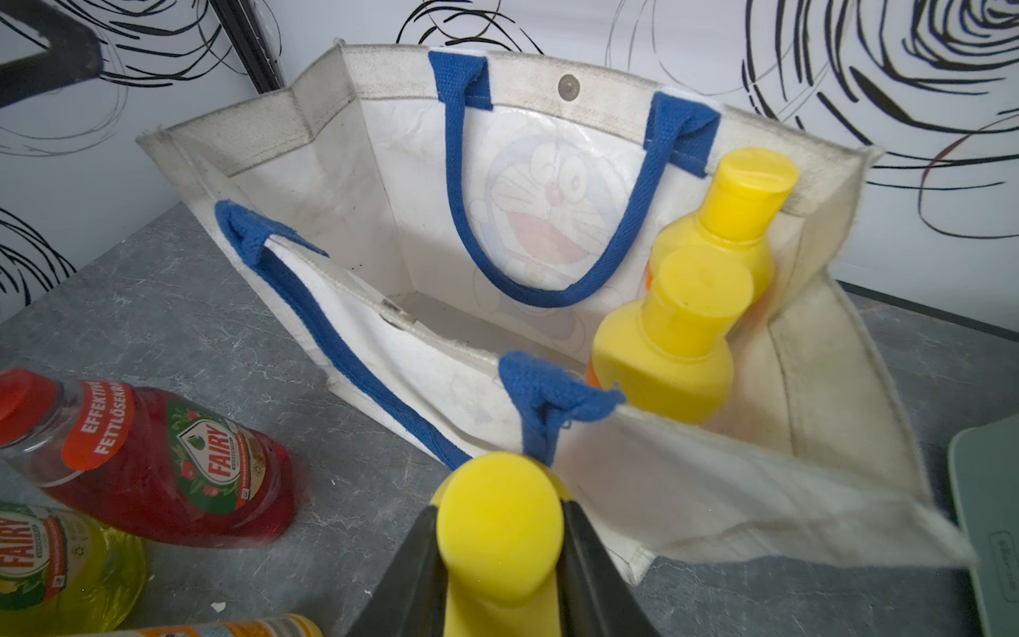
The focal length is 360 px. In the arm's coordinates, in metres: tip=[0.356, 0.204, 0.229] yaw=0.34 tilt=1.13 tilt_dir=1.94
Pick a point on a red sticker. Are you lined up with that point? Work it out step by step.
Red sticker: at (97, 436)
Spot straight below the gripper: (501, 520)
Error right in the picture: about -0.202 m
Error up in the picture: about 0.045 m
Picture right, in the arm's axes = (cos(yaw), sin(yaw)) = (cos(0.34), sin(0.34)) = (0.943, 0.333)
Picture up, in the arm's axes = (-sin(yaw), cos(yaw)) = (-0.333, 0.943)
Move = error right * picture right + error up * picture up = -0.202 * (0.943, 0.333) + 0.045 * (-0.333, 0.943) = (-0.205, -0.025) m
Goal = tip + move = (0.356, 0.204) + (-0.205, -0.025) = (0.151, 0.179) m
Distance to move = sqrt((-0.205)^2 + (-0.025)^2) = 0.207 m
Lined up (within 0.02 m)? 0.207 >= 0.02, so no
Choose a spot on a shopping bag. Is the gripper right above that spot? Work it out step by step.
Shopping bag: at (437, 202)
Spot straight below the gripper: (501, 520)
Error right in the picture: about -0.061 m
Error up in the picture: about 0.245 m
Picture right, in the arm's axes = (cos(yaw), sin(yaw)) = (cos(0.34), sin(0.34)) = (0.943, 0.333)
Picture up, in the arm's axes = (-sin(yaw), cos(yaw)) = (-0.333, 0.943)
Move = error right * picture right + error up * picture up = -0.061 * (0.943, 0.333) + 0.245 * (-0.333, 0.943) = (-0.139, 0.211) m
Goal = tip + move = (0.356, 0.204) + (-0.139, 0.211) = (0.217, 0.415) m
Distance to move = sqrt((-0.139)^2 + 0.211^2) = 0.253 m
Lined up (within 0.02 m)? 0.253 >= 0.02, so no
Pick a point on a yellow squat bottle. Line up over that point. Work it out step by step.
Yellow squat bottle: at (755, 175)
Spot straight below the gripper: (501, 520)
Error right in the picture: about 0.099 m
Error up in the picture: about 0.105 m
Picture right, in the arm's axes = (cos(yaw), sin(yaw)) = (cos(0.34), sin(0.34)) = (0.943, 0.333)
Picture up, in the arm's axes = (-sin(yaw), cos(yaw)) = (-0.333, 0.943)
Move = error right * picture right + error up * picture up = 0.099 * (0.943, 0.333) + 0.105 * (-0.333, 0.943) = (0.058, 0.132) m
Goal = tip + move = (0.356, 0.204) + (0.058, 0.132) = (0.414, 0.336) m
Distance to move = sqrt(0.058^2 + 0.132^2) = 0.144 m
Lined up already (within 0.02 m)? 0.144 >= 0.02, so no
